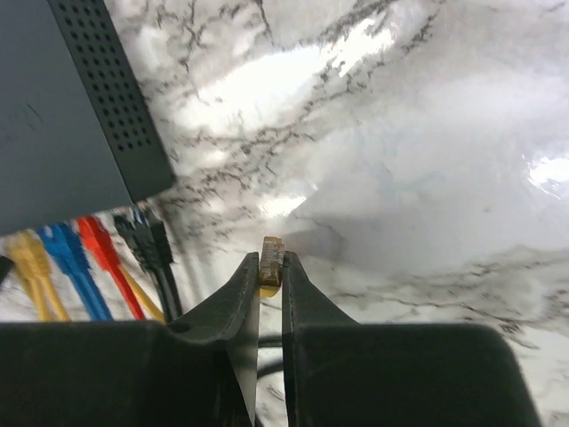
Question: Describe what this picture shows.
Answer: A dark gripper holds a small gold-coloured piece above a marbled surface, with a grey box and several coloured cables off to the left.

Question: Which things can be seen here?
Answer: There are dark gripper fingers, a small gold-coloured piece, a grey box with rows of small holes, coloured cables and a marbled surface.

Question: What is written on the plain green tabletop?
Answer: The tabletop isn't green; it's white with dark marbled veins, and no writing is visible on it.

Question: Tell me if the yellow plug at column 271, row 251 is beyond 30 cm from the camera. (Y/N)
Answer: N

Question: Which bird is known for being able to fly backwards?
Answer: The hummingbird

